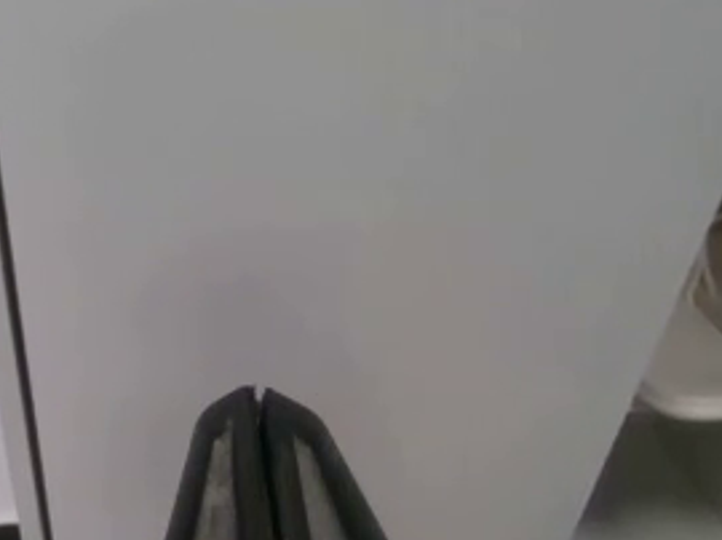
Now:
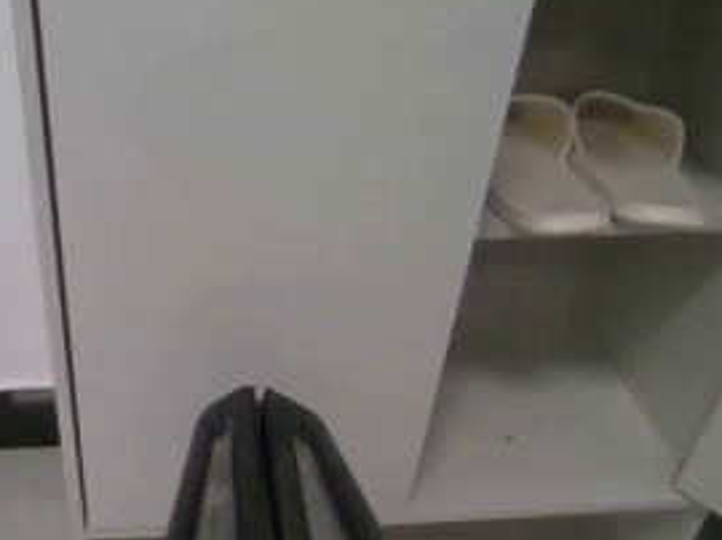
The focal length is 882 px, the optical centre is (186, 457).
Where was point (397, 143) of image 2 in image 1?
[513, 346]
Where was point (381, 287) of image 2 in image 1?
[472, 513]
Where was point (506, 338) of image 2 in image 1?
hidden
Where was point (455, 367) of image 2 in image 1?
hidden
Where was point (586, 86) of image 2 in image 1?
hidden
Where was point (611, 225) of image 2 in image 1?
out of view
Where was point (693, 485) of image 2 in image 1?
out of view
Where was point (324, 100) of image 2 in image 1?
[414, 296]
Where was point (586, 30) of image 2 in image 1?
hidden
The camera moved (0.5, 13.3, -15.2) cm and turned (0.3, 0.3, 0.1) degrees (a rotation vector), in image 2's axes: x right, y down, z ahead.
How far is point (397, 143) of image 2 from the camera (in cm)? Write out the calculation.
Same point in image 1: (513, 346)
Lens distortion: small
With the camera's turn undone = (513, 346) rotated by (-0.3, -0.3, -0.1) degrees = (507, 350)
Shift in y = 350 - 143 = 207 px
Pixels from centre = 350 - 457 = -107 px
Depth = (focal length × move down - pixels from centre × move ahead) / shift = (882 × 13.3 - (-107) × (-15.2)) / 207 = (11730.6 - 1626.4) / 207 = 10104.2 / 207 = 48.8 cm
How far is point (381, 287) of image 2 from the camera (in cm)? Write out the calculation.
Same point in image 1: (472, 513)
Lens distortion: small
With the camera's turn undone = (472, 513) rotated by (-0.3, -0.3, -0.1) degrees = (467, 517)
Shift in y = 517 - 287 = 230 px
Pixels from centre = 517 - 457 = 60 px
Depth = (focal length × move down - pixels from centre × move ahead) / shift = (882 × 13.3 - 60 × (-15.2)) / 230 = (11730.6 - (-912)) / 230 = 12642.6 / 230 = 55.0 cm
